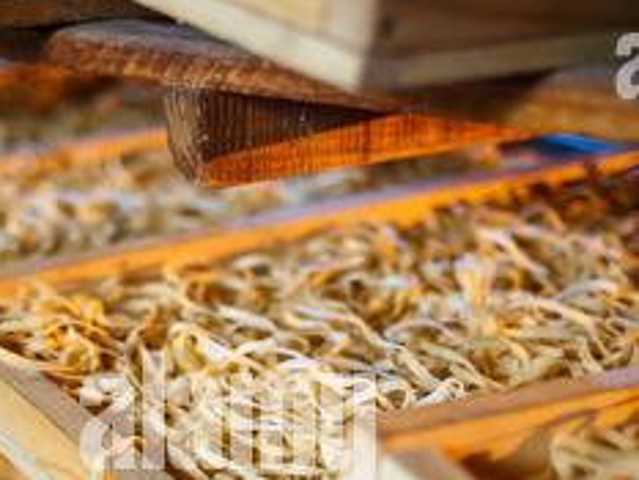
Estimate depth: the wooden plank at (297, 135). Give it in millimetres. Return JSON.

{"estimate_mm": 1215}

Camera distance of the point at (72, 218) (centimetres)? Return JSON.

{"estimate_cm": 158.4}

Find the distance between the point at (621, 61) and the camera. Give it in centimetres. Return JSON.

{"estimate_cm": 100.3}

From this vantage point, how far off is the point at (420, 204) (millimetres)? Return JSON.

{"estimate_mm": 1516}

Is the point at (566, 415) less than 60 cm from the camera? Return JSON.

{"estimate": false}

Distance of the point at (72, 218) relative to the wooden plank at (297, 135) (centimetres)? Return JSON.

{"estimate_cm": 41.4}

